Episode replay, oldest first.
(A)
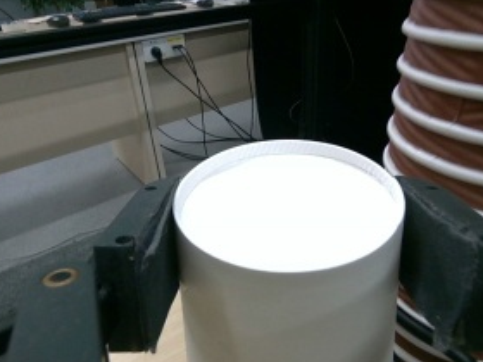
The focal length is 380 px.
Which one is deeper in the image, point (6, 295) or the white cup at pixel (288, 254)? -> point (6, 295)
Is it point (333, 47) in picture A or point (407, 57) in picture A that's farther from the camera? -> point (333, 47) in picture A
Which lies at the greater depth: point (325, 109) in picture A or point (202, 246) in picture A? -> point (325, 109) in picture A
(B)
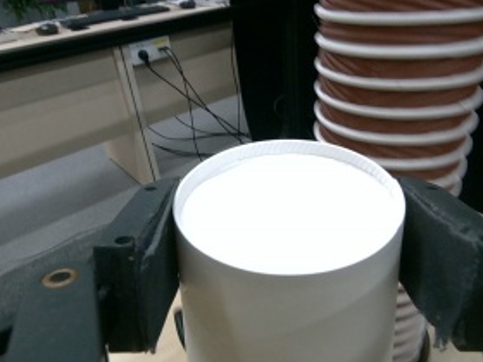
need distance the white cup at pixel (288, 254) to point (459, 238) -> approximately 3 cm
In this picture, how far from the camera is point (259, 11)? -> approximately 120 cm
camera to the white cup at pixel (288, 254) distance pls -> approximately 7 cm
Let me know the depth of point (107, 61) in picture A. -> approximately 135 cm
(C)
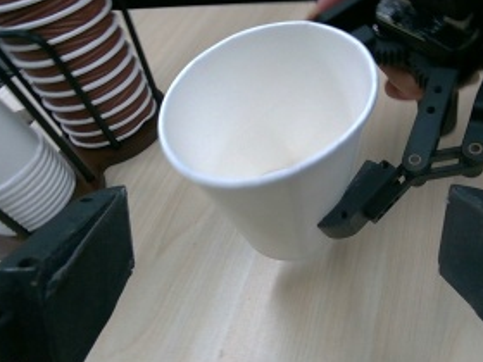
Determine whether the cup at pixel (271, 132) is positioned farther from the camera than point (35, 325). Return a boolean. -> true
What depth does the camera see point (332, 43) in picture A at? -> approximately 123 cm
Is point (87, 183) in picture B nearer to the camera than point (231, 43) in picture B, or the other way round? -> point (231, 43) in picture B
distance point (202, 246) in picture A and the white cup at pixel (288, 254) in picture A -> approximately 2 cm
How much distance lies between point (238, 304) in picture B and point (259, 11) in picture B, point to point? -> approximately 127 cm
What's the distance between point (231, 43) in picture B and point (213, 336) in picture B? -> approximately 173 cm
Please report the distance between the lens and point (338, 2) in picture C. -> approximately 19 cm
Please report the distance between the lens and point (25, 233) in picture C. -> approximately 27 cm
